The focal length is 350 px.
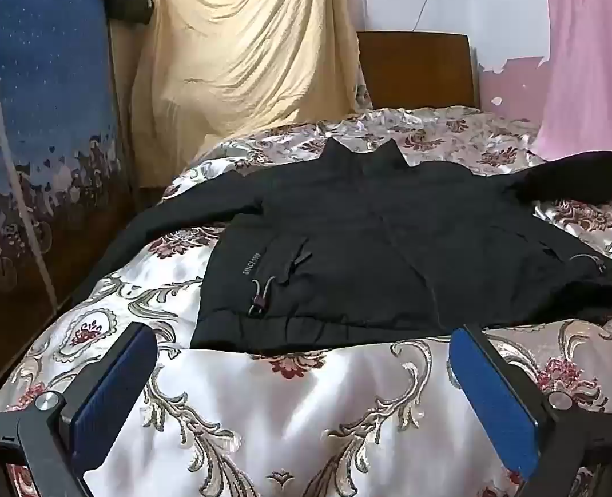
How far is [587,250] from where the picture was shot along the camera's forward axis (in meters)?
0.359

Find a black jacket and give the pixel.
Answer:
(395,239)

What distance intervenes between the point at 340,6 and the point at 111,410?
2.091 m

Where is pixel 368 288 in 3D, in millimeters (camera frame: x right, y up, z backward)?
(63, -41, -352)

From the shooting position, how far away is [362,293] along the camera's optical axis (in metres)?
0.349

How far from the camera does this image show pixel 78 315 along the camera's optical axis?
1.009 ft

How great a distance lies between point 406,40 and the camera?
5.689 feet

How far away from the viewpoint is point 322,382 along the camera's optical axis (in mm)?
231

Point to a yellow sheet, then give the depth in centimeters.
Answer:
(246, 38), 149.4 centimeters

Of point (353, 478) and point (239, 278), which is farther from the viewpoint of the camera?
point (239, 278)

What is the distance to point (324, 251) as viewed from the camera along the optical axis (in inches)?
15.29

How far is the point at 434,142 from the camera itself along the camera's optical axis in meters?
1.126

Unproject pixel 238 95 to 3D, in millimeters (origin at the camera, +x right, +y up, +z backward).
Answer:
(-301, 681, -1448)

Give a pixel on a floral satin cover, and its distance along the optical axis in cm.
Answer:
(309, 427), 20.0 cm

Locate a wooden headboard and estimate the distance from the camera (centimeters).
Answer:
(415, 68), 179.0 centimeters

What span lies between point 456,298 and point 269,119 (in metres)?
1.296

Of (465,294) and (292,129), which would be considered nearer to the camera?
(465,294)

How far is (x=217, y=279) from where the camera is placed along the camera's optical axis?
36.2 cm

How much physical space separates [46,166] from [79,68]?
1.342 ft

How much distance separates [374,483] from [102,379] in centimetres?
16.8

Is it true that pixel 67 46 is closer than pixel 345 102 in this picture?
Yes
